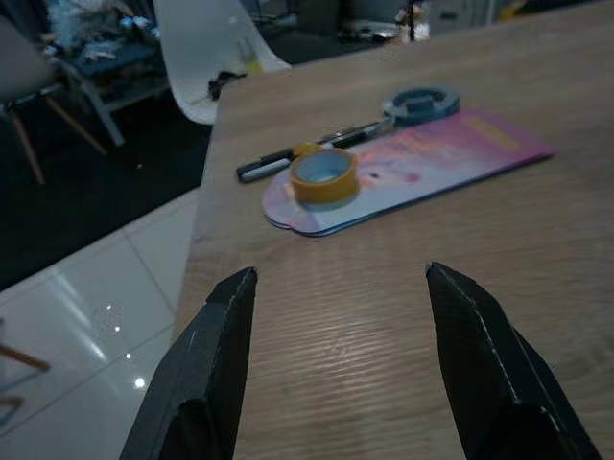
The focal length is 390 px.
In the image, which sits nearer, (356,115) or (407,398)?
(407,398)

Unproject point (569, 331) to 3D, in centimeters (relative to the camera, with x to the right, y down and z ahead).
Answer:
(11.1, 4.3, 17.1)

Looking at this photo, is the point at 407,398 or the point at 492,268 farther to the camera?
the point at 492,268

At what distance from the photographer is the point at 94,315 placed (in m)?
1.171

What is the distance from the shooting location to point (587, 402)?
148 millimetres

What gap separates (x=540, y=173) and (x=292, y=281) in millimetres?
174

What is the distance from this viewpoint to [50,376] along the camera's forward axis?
1039 mm

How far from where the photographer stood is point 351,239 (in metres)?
0.241

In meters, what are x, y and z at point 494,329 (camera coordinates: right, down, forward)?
(0.036, 0.019, 0.078)

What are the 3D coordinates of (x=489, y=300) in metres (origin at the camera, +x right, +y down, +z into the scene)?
(0.039, 0.015, 0.086)

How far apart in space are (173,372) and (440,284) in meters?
0.067

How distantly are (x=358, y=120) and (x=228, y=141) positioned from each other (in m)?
0.121

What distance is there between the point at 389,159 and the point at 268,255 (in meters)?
0.119

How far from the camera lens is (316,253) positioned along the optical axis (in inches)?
9.32

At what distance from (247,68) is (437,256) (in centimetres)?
115.7

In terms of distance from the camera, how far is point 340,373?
175 mm

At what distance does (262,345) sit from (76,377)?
106.4 cm

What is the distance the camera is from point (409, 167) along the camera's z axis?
11.06 inches

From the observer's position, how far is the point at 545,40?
42.7 cm

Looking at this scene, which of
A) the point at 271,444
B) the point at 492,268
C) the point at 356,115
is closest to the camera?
the point at 271,444

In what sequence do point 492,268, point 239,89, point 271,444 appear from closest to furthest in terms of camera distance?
1. point 271,444
2. point 492,268
3. point 239,89

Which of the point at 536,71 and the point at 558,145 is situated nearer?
the point at 558,145

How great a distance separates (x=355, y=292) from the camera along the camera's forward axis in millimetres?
209
